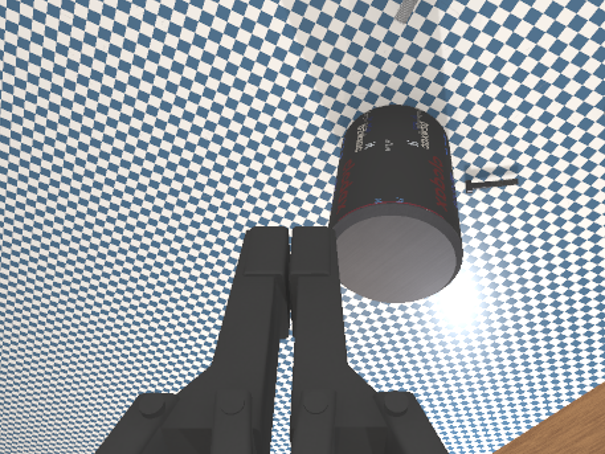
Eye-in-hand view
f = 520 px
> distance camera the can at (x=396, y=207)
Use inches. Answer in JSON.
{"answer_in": 10.1}
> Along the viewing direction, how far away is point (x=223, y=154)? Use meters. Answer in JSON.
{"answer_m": 0.385}
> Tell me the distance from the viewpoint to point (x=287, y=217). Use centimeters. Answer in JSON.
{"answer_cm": 41.7}
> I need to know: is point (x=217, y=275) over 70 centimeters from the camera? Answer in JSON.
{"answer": false}
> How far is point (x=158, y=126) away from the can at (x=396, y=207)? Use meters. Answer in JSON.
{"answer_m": 0.201}
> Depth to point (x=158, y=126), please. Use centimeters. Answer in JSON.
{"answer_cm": 37.7}
